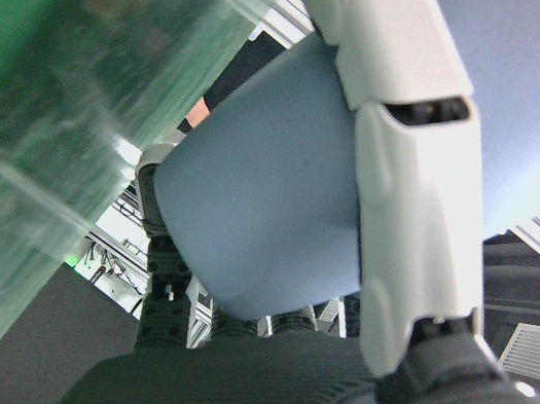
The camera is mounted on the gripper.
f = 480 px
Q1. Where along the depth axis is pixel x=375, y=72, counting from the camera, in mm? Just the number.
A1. 76

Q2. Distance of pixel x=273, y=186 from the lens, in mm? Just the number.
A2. 113

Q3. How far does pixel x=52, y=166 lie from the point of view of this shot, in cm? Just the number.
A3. 12.1

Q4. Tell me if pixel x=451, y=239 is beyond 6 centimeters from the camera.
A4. yep

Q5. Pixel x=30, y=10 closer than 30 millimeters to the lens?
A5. nope

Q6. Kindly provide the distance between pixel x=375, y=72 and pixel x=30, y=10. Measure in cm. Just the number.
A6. 5.2

